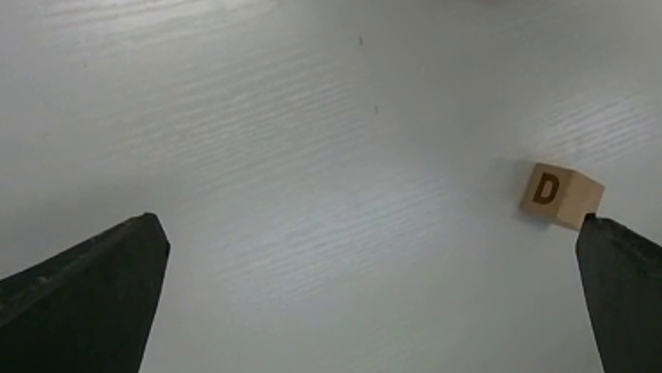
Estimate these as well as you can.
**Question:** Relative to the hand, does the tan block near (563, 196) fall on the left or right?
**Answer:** Right, as far as I can tell.

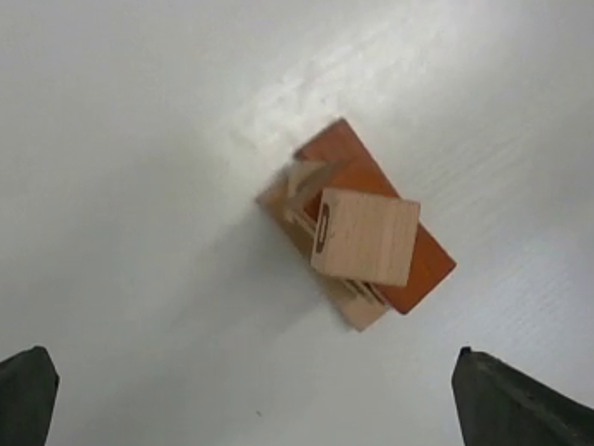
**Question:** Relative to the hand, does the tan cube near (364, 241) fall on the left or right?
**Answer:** Right, as far as I can tell.

